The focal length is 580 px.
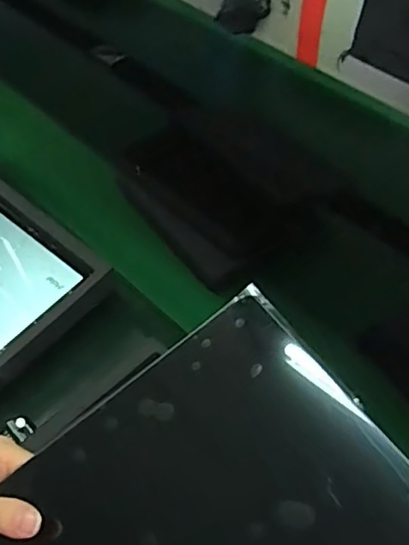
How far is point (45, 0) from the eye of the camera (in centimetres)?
139.8

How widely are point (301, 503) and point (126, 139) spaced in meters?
0.748

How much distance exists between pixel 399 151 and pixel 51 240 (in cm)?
62.3

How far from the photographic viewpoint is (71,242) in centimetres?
71.8

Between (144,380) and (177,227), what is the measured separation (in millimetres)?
482

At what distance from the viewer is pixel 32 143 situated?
3.275 ft

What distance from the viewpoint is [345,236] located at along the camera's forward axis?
2.561ft

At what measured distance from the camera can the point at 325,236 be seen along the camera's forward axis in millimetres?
768

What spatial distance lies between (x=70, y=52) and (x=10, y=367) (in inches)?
40.95

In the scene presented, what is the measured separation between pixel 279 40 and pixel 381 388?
1.464 feet

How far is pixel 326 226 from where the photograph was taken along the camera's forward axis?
2.535ft

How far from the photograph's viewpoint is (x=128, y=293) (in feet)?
2.282

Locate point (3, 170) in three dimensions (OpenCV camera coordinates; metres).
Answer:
(-0.345, -0.174, 0.968)

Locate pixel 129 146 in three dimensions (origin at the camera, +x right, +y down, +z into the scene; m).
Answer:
(-0.120, -0.193, 0.902)

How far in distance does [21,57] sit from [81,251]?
962 millimetres

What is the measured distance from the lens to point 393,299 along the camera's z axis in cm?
76.1

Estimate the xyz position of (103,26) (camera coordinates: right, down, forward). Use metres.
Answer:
(-0.243, -0.573, 1.376)

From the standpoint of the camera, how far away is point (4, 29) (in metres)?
1.451
